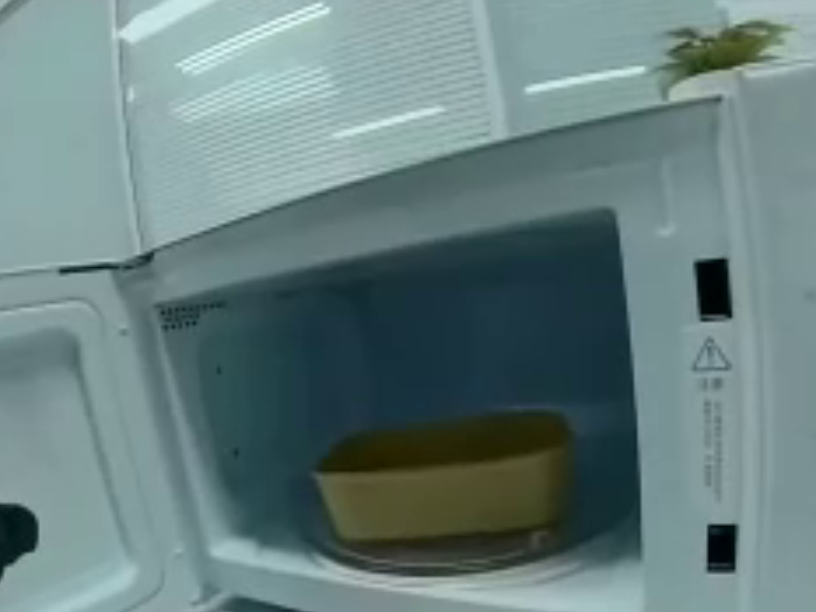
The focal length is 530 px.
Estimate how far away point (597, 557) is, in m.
0.273
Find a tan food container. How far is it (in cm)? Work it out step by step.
Location: (464, 477)
Edges: (321, 491), (572, 466)
Size in the image = √((572 − 321)² + (491 − 466)²) = 252 px
Actual size ≈ 15.4 cm
Distance from the camera = focal length × actual size ÷ size in the image = 530 × 15.4 ÷ 252 = 32.4 cm
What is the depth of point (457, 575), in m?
0.282
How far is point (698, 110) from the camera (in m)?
0.163
